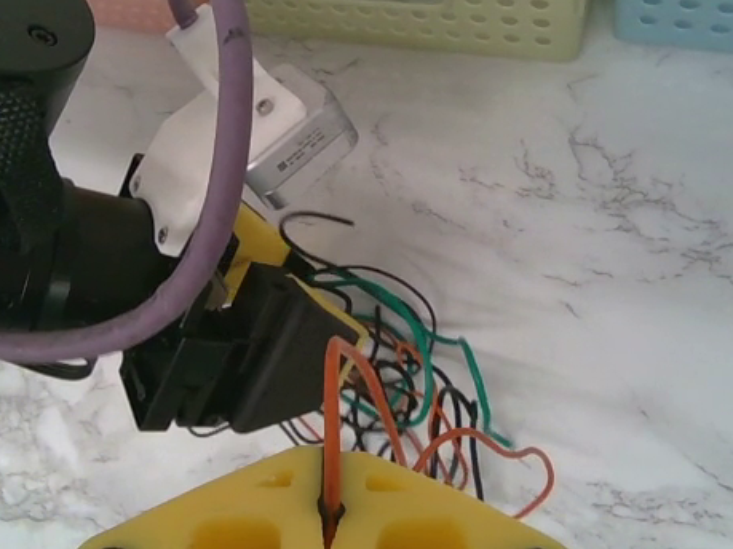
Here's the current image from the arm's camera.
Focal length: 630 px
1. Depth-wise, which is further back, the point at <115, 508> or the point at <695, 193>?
the point at <115, 508>
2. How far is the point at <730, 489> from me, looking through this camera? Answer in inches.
~10.2 in
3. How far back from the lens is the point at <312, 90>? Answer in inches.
~8.1 in
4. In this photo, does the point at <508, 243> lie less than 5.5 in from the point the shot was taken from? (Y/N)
N
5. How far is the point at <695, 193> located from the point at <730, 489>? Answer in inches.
~4.8 in
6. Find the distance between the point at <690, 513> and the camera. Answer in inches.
~10.3 in
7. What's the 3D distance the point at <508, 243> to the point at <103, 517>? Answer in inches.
~10.1 in
